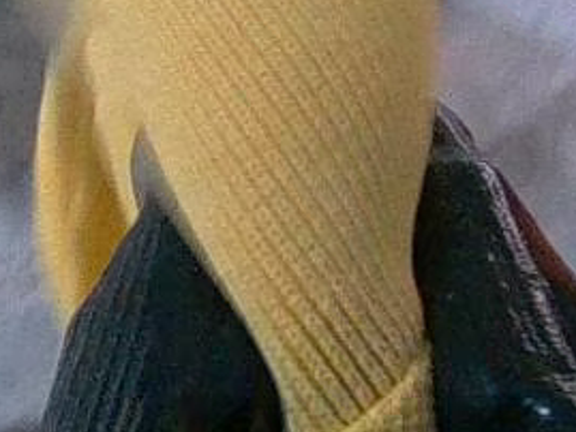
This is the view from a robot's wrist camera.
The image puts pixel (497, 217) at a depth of 0.069 m.
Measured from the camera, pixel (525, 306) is 0.063 m away.
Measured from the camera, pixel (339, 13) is 0.061 m away.
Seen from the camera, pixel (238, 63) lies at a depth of 0.060 m.
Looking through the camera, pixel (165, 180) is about 0.064 m away.
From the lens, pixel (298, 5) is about 0.061 m away.
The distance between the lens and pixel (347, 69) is 0.061 m.
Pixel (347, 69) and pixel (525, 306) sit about 0.021 m from each other.
